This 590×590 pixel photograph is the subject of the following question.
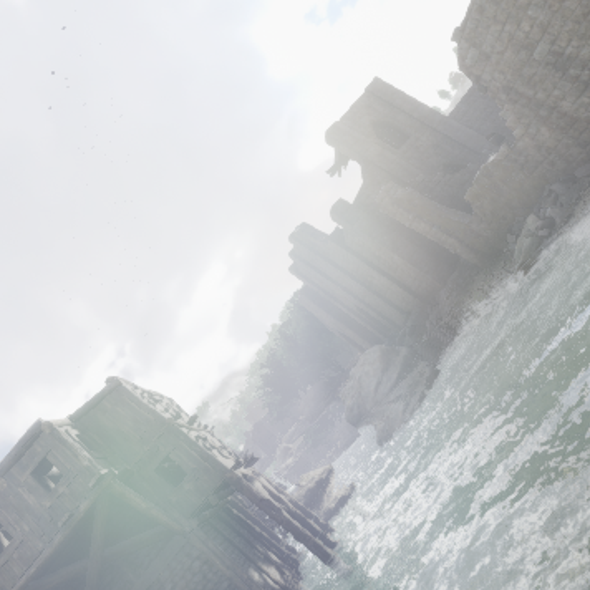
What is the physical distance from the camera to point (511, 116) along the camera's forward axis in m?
22.3

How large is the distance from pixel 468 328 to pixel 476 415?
38.4 ft

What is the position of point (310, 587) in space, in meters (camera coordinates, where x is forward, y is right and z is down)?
(19.98, 0.43, 10.68)

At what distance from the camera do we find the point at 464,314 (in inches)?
1236

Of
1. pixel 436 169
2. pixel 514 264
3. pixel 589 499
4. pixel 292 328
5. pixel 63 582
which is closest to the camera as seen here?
pixel 589 499

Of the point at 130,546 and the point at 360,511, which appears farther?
the point at 360,511

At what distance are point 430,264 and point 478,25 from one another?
18.3 metres

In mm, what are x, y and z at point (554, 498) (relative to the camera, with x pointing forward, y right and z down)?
(9475, 4120, 3292)

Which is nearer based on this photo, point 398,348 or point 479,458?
point 479,458

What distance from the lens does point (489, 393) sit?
1821 cm

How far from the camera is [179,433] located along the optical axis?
1862cm

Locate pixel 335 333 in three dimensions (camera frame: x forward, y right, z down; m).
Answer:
(66.62, 4.51, 4.68)

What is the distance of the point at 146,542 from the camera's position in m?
16.9

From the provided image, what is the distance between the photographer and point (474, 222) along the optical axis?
96.9 ft

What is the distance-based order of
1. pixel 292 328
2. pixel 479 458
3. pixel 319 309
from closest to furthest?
1. pixel 479 458
2. pixel 319 309
3. pixel 292 328

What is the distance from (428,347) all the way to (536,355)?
66.7ft

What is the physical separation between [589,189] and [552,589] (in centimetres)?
1756

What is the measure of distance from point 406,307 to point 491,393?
27.0 m

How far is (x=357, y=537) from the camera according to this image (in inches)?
779

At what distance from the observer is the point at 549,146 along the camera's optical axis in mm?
22406

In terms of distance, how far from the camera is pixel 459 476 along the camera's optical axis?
48.3 feet

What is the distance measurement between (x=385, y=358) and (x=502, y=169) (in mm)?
15207

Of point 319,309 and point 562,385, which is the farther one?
point 319,309
